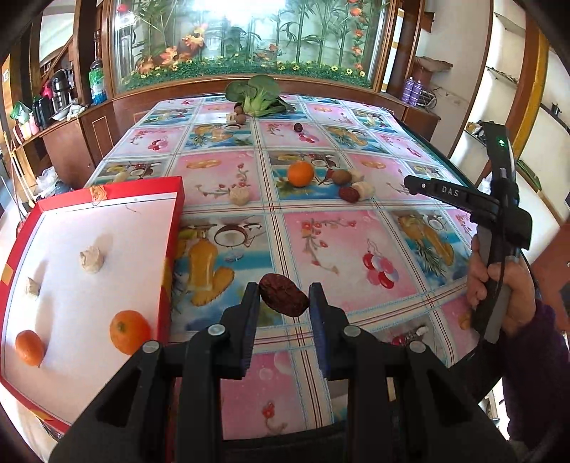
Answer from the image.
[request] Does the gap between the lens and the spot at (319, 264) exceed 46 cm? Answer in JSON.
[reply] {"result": false}
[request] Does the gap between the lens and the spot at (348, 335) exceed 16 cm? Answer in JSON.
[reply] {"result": false}
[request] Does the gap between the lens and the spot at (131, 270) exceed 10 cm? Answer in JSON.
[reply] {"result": true}
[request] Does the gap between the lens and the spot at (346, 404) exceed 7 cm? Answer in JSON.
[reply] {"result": true}
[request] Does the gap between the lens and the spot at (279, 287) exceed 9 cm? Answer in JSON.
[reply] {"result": true}
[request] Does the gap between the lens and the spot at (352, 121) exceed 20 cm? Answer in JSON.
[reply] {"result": true}
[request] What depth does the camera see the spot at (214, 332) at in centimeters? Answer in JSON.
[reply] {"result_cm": 7.4}
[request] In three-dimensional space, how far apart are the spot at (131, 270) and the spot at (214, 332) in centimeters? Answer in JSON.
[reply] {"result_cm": 13.3}
